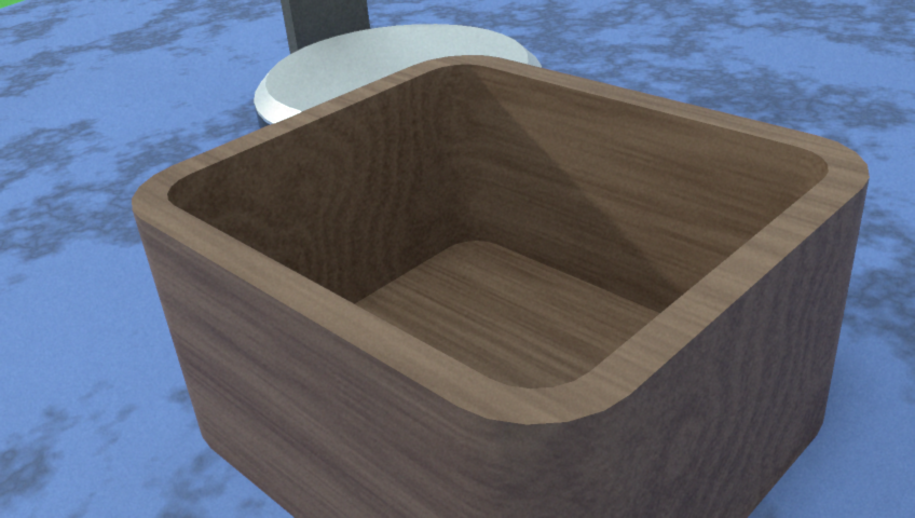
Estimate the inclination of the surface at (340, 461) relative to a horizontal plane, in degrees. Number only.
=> 90
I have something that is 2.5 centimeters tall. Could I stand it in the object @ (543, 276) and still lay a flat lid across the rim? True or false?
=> True.
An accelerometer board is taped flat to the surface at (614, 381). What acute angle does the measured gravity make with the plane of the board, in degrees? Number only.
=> 90
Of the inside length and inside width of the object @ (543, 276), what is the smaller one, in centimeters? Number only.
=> 8.1
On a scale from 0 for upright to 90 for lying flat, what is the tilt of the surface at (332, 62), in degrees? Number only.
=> 90
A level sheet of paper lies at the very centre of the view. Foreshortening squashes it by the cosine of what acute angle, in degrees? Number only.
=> 58
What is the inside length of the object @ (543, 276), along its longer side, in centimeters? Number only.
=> 9.2
